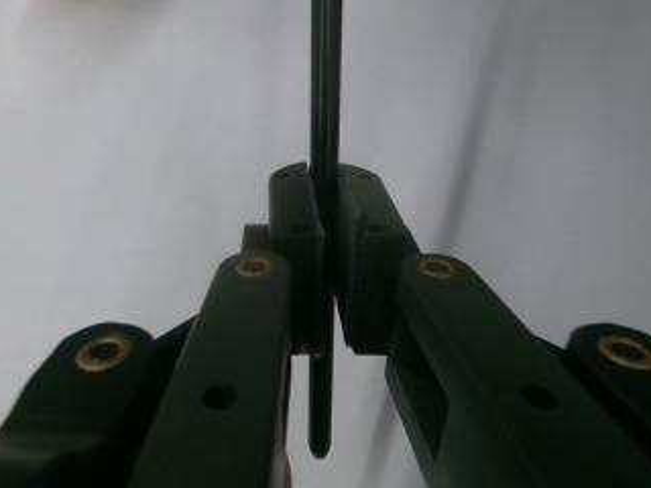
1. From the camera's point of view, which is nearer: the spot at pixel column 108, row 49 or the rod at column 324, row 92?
the rod at column 324, row 92
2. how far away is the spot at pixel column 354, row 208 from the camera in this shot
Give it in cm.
roughly 9.6 cm
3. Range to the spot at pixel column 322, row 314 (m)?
roughly 0.094 m
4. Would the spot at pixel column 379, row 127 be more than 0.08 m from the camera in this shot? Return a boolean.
true
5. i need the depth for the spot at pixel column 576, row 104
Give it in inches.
roughly 6.4 in
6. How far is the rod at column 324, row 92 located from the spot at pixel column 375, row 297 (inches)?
roughly 1.9 in
